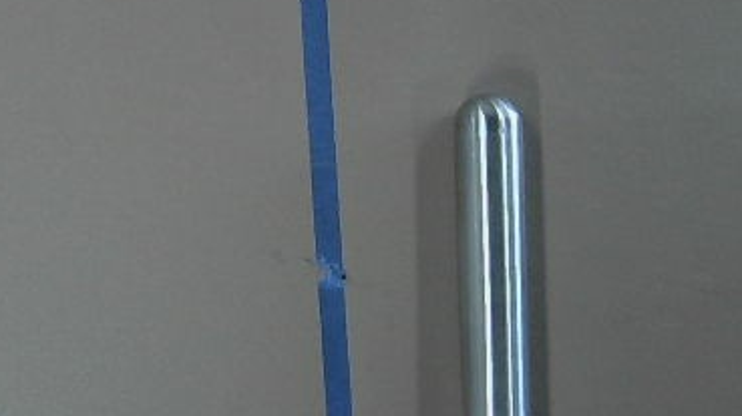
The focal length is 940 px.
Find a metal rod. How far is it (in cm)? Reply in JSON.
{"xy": [489, 224], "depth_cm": 34.1}
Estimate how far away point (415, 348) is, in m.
0.36
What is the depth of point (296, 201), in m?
0.35
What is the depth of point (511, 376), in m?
0.34
